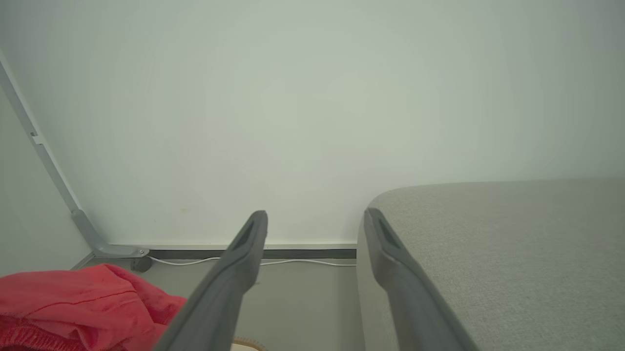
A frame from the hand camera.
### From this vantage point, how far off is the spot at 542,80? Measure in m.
About 0.552 meters

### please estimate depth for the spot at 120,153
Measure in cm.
About 73.8 centimeters

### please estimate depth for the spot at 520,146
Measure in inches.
About 25.1 inches

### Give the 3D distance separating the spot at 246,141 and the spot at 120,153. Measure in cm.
About 41.1 centimeters

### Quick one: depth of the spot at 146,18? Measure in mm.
About 561 millimeters

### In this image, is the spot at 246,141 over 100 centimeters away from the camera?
No

